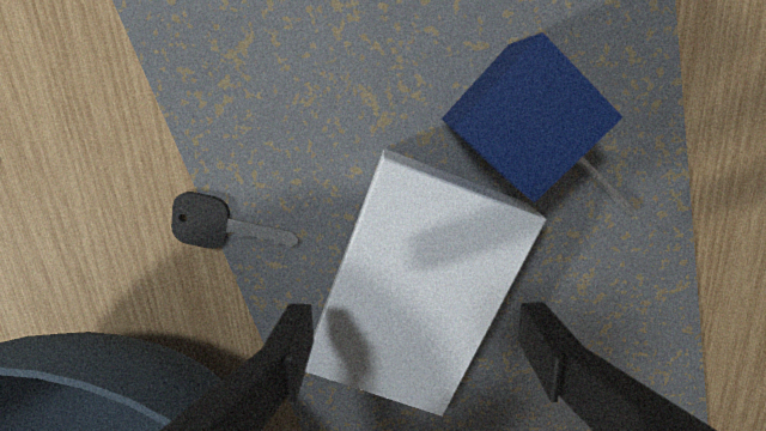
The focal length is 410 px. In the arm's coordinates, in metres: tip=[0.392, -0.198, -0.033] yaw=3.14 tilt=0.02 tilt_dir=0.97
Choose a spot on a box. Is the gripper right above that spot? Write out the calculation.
Box: at (420, 283)
Going straight down, the gripper lands at: (412, 287)
Error right in the image ≈ 0.003 m
Error up in the image ≈ 0.002 m
Image right, in the arm's axes = (cos(yaw), sin(yaw)) = (cos(3.14), sin(3.14)) = (-1.000, 0.002)
Image up, in the arm's axes = (-sin(yaw), cos(yaw)) = (-0.002, -1.000)
Move = error right × image right + error up × image up = 0.003 × (-1.000, 0.002) + 0.002 × (-0.002, -1.000) = (-0.003, -0.002) m
Goal = tip + move = (0.392, -0.198) + (-0.003, -0.002) = (0.389, -0.200) m
Distance to move = √((-0.003)² + (-0.002)²) = 0.004 m
Lined up (within 0.02 m)? 0.004 < 0.02, so yes
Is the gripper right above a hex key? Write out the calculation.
Hex key: at (607, 184)
Going straight down, the gripper lands at: (412, 287)
Error right in the image ≈ 0.085 m
Error up in the image ≈ 0.039 m
Image right, in the arm's axes = (cos(yaw), sin(yaw)) = (cos(3.14), sin(3.14)) = (-1.000, 0.002)
Image up, in the arm's axes = (-sin(yaw), cos(yaw)) = (-0.002, -1.000)
Move = error right × image right + error up × image up = 0.085 × (-1.000, 0.002) + 0.039 × (-0.002, -1.000) = (-0.085, -0.039) m
Goal = tip + move = (0.392, -0.198) + (-0.085, -0.039) = (0.307, -0.237) m
Distance to move = √((-0.085)² + (-0.039)²) = 0.094 m
Lined up (within 0.02 m)? 0.094 ≥ 0.02, so no
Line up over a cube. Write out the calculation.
Cube: at (532, 115)
Going straight down, the gripper lands at: (412, 287)
Error right in the image ≈ 0.038 m
Error up in the image ≈ 0.071 m
Image right, in the arm's axes = (cos(yaw), sin(yaw)) = (cos(3.14), sin(3.14)) = (-1.000, 0.002)
Image up, in the arm's axes = (-sin(yaw), cos(yaw)) = (-0.002, -1.000)
Move = error right × image right + error up × image up = 0.038 × (-1.000, 0.002) + 0.071 × (-0.002, -1.000) = (-0.038, -0.071) m
Goal = tip + move = (0.392, -0.198) + (-0.038, -0.071) = (0.354, -0.269) m
Distance to move = √((-0.038)² + (-0.071)²) = 0.081 m
Already lined up (within 0.02 m)? 0.081 ≥ 0.02, so no
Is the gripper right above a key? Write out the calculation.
Key: at (217, 223)
Going straight down, the gripper lands at: (412, 287)
Error right in the image ≈ -0.089 m
Error up in the image ≈ 0.022 m
Image right, in the arm's axes = (cos(yaw), sin(yaw)) = (cos(3.14), sin(3.14)) = (-1.000, 0.002)
Image up, in the arm's axes = (-sin(yaw), cos(yaw)) = (-0.002, -1.000)
Move = error right × image right + error up × image up = -0.089 × (-1.000, 0.002) + 0.022 × (-0.002, -1.000) = (0.089, -0.022) m
Goal = tip + move = (0.392, -0.198) + (0.089, -0.022) = (0.481, -0.220) m
Distance to move = √(0.089² + (-0.022)²) = 0.092 m
Lined up (within 0.02 m)? 0.092 ≥ 0.02, so no
